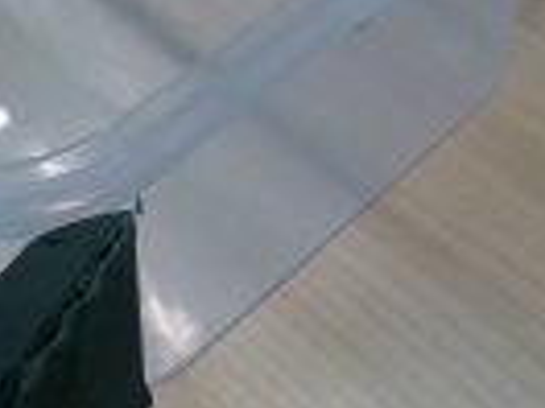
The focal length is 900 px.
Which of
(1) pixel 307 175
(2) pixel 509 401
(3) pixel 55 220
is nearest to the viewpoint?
(3) pixel 55 220

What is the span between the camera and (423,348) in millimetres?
235

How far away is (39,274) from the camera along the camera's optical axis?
0.288ft

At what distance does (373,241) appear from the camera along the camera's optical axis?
0.833ft

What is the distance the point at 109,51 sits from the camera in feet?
0.976

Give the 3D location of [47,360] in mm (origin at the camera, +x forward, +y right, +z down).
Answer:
(74, -18, 13)

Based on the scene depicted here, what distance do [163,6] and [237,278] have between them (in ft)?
0.358

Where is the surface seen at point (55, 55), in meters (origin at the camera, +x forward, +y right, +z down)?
(0.298, -0.070, -0.048)

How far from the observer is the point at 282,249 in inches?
9.97

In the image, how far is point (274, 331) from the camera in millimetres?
240

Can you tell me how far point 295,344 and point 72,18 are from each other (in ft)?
0.463

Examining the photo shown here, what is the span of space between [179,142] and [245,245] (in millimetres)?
99

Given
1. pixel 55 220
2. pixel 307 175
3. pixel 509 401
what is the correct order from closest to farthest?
pixel 55 220
pixel 509 401
pixel 307 175

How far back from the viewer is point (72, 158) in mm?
150

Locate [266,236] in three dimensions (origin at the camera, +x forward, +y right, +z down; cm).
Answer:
(25.6, -0.1, 0.9)

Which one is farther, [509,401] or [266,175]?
[266,175]

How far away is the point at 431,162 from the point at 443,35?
0.052 meters

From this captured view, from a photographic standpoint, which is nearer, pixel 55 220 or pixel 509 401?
pixel 55 220

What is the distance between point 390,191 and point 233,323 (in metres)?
0.061

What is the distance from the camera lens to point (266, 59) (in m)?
0.166

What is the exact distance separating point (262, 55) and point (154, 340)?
0.102 meters

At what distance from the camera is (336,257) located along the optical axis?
0.824 ft
